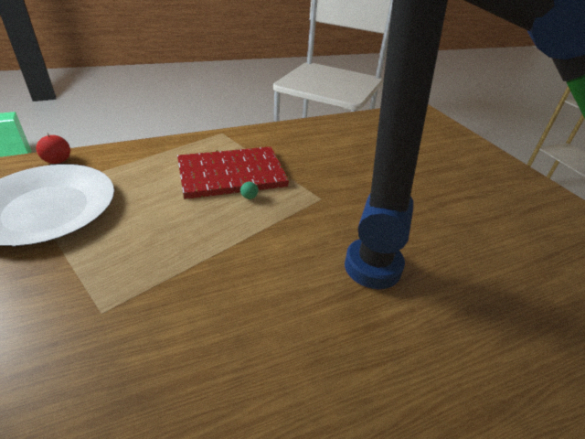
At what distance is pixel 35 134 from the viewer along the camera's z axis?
87.07 inches

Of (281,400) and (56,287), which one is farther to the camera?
(56,287)

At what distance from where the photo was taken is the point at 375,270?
0.66 meters

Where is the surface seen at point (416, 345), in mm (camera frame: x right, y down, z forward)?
(191, 193, 595)

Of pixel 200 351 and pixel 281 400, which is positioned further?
pixel 200 351

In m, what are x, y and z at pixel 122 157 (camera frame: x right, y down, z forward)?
(-0.419, -0.153, 0.956)

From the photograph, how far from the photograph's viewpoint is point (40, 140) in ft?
2.89

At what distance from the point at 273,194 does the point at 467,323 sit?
468mm

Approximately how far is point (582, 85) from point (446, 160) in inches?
23.16

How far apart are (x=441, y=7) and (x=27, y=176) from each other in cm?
85.7

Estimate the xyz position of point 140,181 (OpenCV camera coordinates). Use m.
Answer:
(-0.347, -0.087, 0.881)

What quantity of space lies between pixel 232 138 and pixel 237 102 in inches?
70.46

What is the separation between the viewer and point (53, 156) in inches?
34.74

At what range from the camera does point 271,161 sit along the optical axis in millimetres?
953

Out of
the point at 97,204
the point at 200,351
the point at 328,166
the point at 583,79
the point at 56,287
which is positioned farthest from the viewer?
the point at 328,166

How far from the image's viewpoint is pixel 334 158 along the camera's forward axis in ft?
3.34

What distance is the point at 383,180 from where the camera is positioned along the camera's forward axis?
0.57 m

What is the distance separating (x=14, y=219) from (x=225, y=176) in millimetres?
422

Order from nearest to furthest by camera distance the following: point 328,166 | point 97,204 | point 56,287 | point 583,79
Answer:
point 583,79 < point 56,287 < point 97,204 < point 328,166

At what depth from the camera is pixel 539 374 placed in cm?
56.9

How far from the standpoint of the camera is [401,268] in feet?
2.21

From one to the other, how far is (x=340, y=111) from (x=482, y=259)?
2.16m

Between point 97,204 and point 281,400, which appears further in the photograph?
point 97,204
